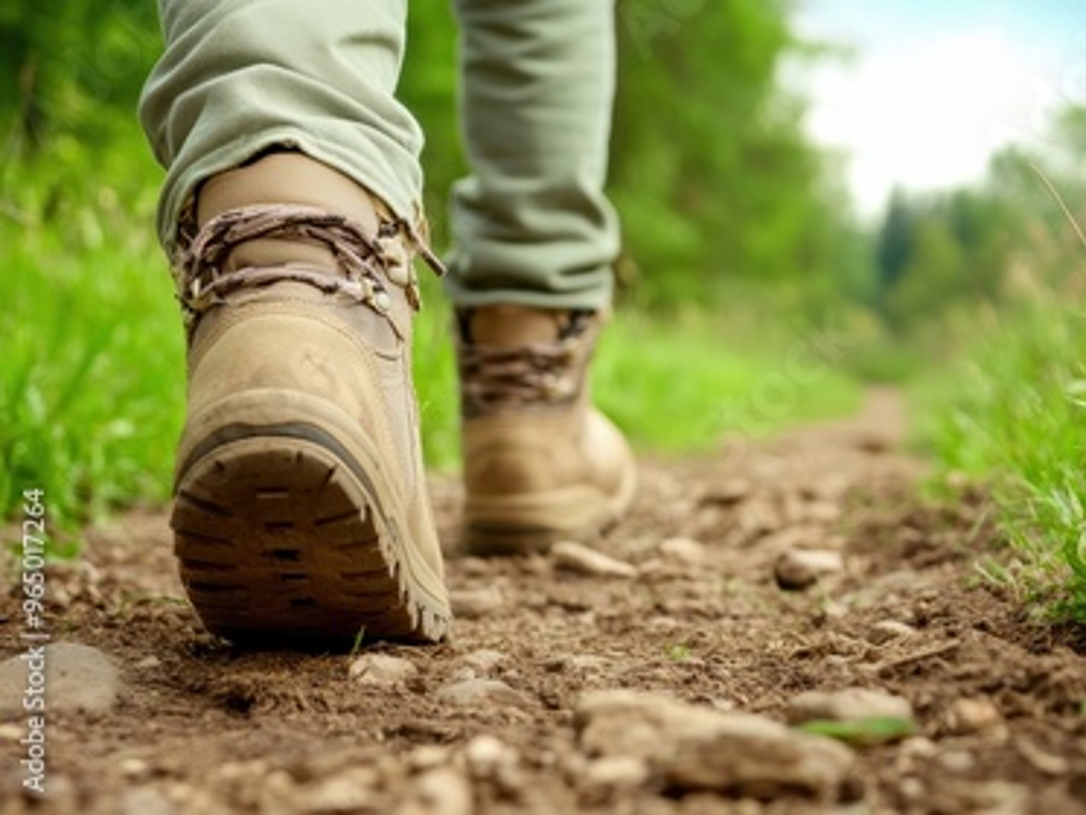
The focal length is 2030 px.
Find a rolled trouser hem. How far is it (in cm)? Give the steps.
Location: (301, 144)
Endpoints: (164, 184), (411, 158)
Span in pixels = sqrt((411 - 164)^2 + (184 - 158)^2) = 248 px
Actual span ≈ 10.5 cm
Depth = focal length * actual span / span in pixels = 2030 * 10.5 / 248 = 85.9 cm
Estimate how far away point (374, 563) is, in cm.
80.7
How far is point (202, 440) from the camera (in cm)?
77.3
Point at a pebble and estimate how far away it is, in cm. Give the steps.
Location: (708, 746)
Endpoints: (577, 717), (845, 775)
Span in pixels = sqrt((845 - 577)^2 + (775 - 717)^2) = 274 px
Actual span ≈ 9.0 cm
Depth = focal length * actual span / span in pixels = 2030 * 9.0 / 274 = 66.7 cm
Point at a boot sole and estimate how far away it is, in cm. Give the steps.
Location: (292, 545)
Endpoints: (184, 470), (438, 638)
Span in pixels = sqrt((438 - 184)^2 + (638 - 470)^2) = 305 px
Actual span ≈ 11.8 cm
Depth = focal length * actual span / span in pixels = 2030 * 11.8 / 305 = 78.5 cm
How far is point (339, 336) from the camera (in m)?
0.84
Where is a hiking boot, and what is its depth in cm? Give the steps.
Location: (301, 432)
Endpoints: (283, 205), (324, 635)
Span in pixels = sqrt((324 - 283)^2 + (635 - 205)^2) = 432 px
Actual span ≈ 17.4 cm
Depth = focal length * actual span / span in pixels = 2030 * 17.4 / 432 = 81.8 cm
